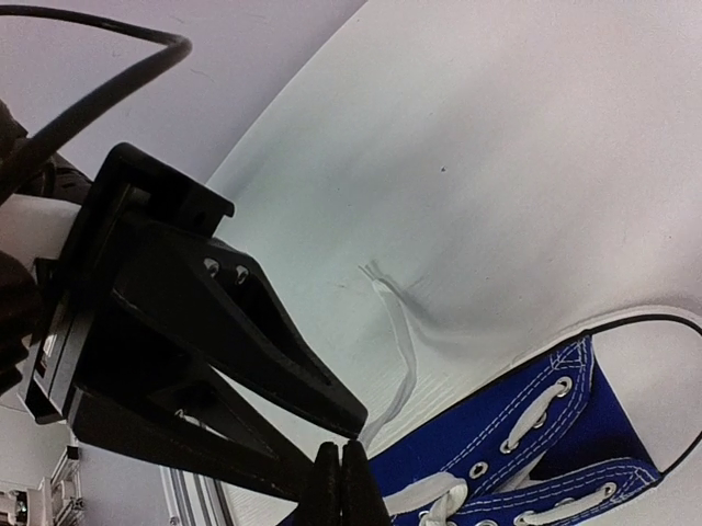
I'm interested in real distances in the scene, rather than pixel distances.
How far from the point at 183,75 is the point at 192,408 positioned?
481 millimetres

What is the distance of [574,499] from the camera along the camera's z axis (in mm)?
105

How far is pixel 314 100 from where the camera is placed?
1.421 ft

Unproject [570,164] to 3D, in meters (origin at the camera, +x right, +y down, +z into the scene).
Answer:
(0.143, -0.062, 0.202)

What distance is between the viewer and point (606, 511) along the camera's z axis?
10.7cm

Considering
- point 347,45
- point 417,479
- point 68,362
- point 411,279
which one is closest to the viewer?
point 68,362

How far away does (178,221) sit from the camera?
128 millimetres

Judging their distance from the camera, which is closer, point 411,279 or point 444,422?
point 444,422

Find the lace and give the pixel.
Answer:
(402, 351)

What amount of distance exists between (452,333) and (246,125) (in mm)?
457

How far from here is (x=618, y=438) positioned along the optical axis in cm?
10.9

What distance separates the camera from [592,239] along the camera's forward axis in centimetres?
18.1

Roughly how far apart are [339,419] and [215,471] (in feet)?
0.132

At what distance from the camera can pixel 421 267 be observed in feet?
0.830

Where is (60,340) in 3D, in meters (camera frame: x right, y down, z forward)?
(-0.086, 0.023, 0.092)

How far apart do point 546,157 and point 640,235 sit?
82mm

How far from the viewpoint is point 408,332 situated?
0.242 meters

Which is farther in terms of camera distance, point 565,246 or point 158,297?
point 565,246
